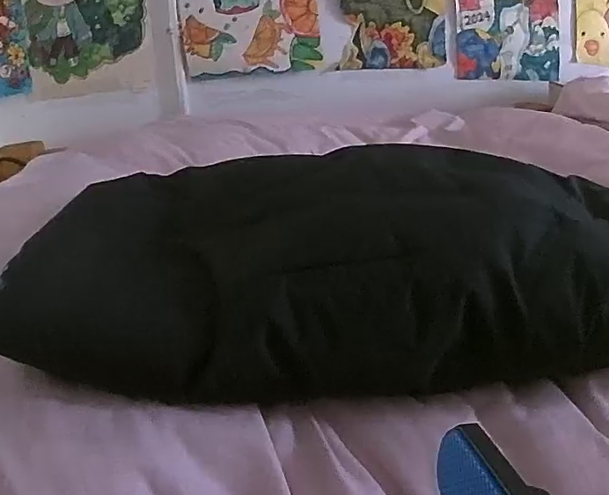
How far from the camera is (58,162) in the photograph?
0.703m

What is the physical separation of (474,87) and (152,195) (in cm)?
86.1

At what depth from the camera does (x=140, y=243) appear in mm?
336

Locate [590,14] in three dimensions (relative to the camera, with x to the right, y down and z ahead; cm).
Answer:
(66.6, -51.7, 102.0)

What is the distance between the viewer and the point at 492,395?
0.314m

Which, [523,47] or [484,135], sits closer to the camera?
[484,135]

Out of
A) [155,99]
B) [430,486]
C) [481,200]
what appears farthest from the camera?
[155,99]

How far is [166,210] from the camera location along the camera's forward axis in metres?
0.379

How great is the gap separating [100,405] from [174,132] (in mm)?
603

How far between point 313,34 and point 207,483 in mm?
890

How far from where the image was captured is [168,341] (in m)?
0.272

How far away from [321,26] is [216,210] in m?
0.724

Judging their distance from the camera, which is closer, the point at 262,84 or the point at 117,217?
the point at 117,217

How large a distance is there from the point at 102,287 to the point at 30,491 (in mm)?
123

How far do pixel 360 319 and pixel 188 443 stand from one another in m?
0.113

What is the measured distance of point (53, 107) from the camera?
0.953m

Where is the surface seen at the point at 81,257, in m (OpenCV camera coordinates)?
(-0.138, 0.006, 0.317)

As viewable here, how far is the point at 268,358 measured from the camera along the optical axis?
10.78 inches

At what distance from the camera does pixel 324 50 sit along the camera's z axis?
3.254 feet

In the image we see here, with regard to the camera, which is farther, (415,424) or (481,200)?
(481,200)

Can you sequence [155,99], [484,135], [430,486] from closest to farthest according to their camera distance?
[430,486] < [484,135] < [155,99]

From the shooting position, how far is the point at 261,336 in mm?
274

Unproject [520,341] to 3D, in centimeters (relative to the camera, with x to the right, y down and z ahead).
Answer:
(12.3, 5.0, 28.4)
